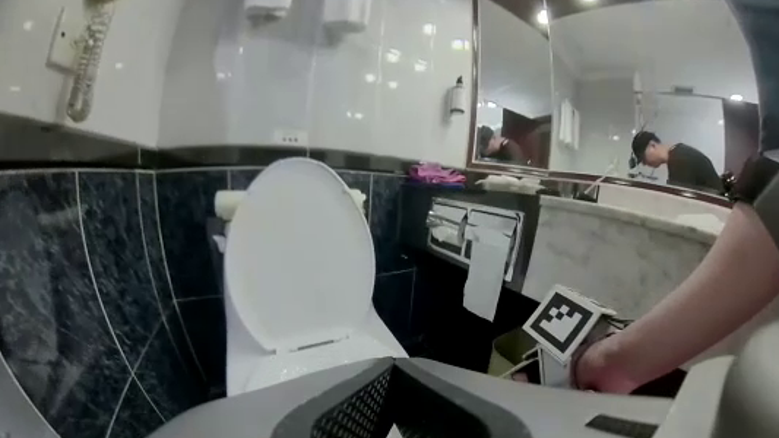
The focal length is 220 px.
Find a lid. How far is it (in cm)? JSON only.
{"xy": [301, 250], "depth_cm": 49.9}
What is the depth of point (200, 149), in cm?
48.4
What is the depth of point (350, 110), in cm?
66.9
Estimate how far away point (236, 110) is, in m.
0.502
